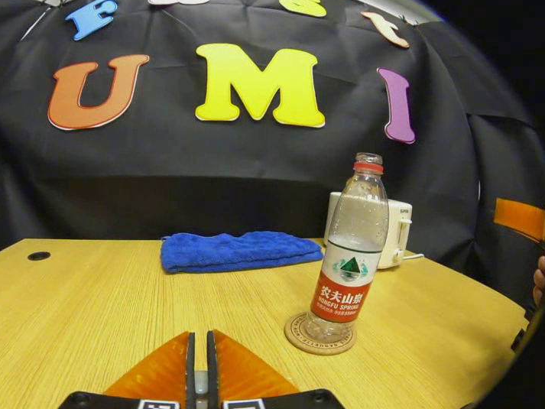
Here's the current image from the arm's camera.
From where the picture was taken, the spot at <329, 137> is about 63.9 cm away.
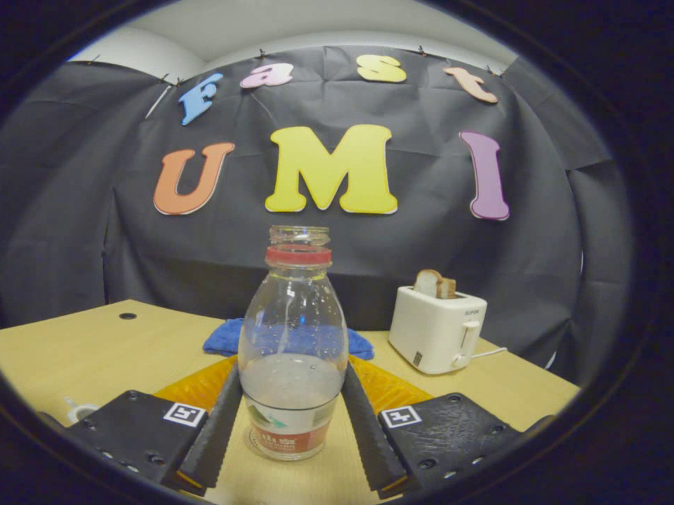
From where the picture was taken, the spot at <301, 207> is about 59.4 cm away.
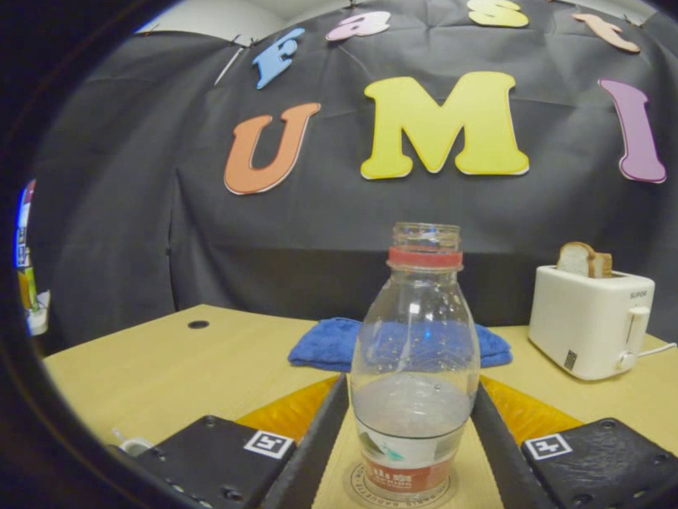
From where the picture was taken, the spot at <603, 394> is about 15.8 cm away.
